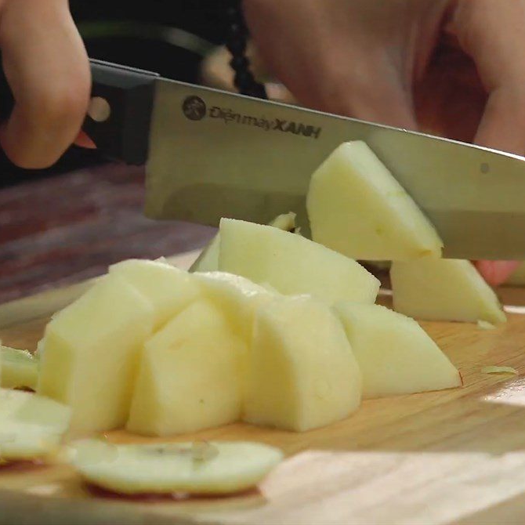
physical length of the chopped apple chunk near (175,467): 0.049m.
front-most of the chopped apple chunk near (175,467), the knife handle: The chopped apple chunk.
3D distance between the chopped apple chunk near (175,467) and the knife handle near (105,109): 0.152m.
